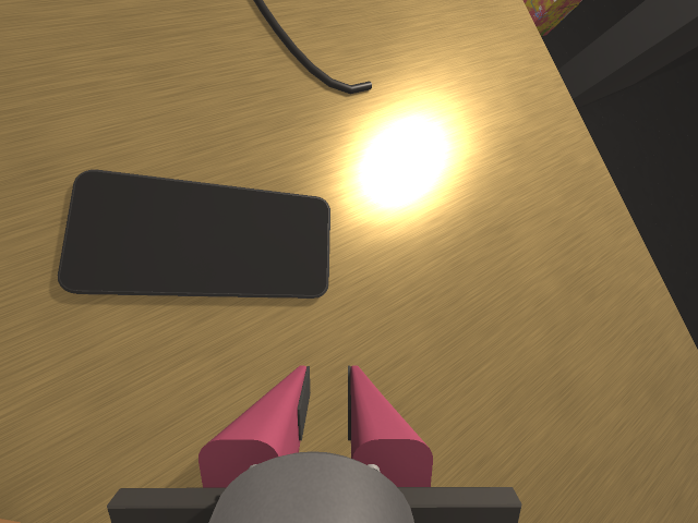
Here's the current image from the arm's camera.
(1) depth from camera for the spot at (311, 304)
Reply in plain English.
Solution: Maybe 186mm.
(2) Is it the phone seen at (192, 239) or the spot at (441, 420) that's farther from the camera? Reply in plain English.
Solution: The spot at (441, 420), I'd say.
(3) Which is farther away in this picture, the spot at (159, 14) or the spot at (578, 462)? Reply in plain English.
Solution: The more distant is the spot at (578, 462).
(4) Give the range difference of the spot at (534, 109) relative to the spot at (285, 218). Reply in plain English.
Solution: Around 96mm deeper.
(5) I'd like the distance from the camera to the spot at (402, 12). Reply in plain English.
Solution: 246mm or so.
